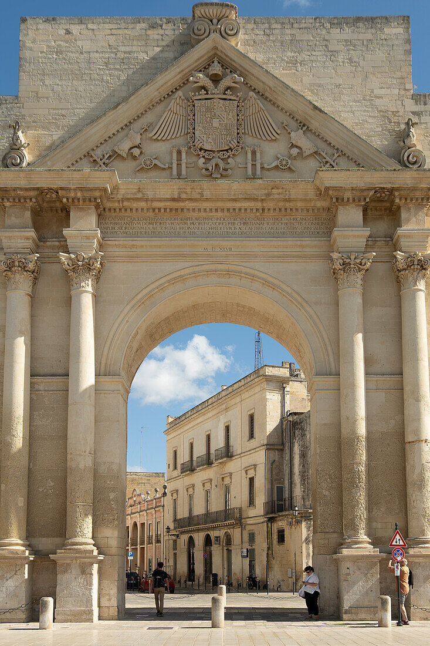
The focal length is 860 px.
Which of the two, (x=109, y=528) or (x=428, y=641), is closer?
(x=428, y=641)

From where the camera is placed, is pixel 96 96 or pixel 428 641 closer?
pixel 428 641

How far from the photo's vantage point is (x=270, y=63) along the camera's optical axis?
22094 millimetres

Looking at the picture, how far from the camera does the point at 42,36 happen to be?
22172mm

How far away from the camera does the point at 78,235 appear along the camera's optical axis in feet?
66.1

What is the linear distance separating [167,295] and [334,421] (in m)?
4.99

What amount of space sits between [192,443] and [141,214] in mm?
39671

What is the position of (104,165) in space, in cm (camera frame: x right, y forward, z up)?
(-269, 2083, 381)

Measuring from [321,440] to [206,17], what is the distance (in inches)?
431

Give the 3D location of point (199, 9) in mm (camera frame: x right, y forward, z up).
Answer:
(-386, 21719, 7921)

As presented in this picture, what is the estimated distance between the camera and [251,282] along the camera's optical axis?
20.9 metres

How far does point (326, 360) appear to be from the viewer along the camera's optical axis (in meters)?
20.2

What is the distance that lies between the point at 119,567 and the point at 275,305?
7068 mm

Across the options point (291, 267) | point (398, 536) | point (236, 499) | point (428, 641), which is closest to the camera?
point (428, 641)

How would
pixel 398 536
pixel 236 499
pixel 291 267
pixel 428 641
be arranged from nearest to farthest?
1. pixel 428 641
2. pixel 398 536
3. pixel 291 267
4. pixel 236 499

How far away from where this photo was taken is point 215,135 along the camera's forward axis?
69.6 feet

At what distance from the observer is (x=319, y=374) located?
20.1 meters

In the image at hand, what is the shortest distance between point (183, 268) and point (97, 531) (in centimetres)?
648

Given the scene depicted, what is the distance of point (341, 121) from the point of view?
21.7 meters

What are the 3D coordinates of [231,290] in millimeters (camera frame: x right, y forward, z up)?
(406, 21203, 804)

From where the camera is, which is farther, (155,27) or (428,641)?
(155,27)

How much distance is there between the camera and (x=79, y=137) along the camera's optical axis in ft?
68.1

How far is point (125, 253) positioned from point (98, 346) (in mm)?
2367
